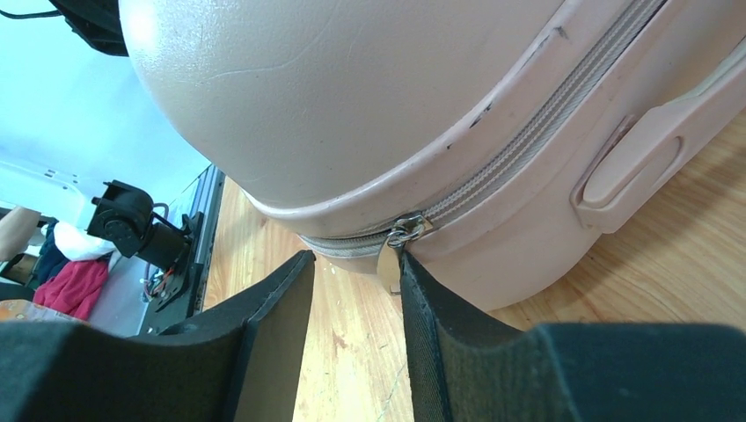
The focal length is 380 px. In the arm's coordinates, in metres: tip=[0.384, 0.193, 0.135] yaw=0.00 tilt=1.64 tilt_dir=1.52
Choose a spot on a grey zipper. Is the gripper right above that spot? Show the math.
Grey zipper: pixel (361, 243)
Spot straight below the gripper: (354, 258)
Error right in the picture ~ 0.007 m
Error up in the picture ~ 0.001 m
Picture right, in the arm's axes = (cos(yaw), sin(yaw)) = (cos(0.00), sin(0.00)) = (1.000, 0.000)
Picture up, in the arm's axes = (-sin(yaw), cos(yaw)) = (0.000, 1.000)
Move = error right * picture right + error up * picture up = 0.007 * (1.000, 0.000) + 0.001 * (0.000, 1.000) = (0.007, 0.001) m
New position = tip + move = (0.384, 0.193) + (0.007, 0.001) = (0.391, 0.194) m
Distance to move = sqrt(0.007**2 + 0.001**2) = 0.007 m
Lined up (within 0.02 m)? 0.007 < 0.02, so yes
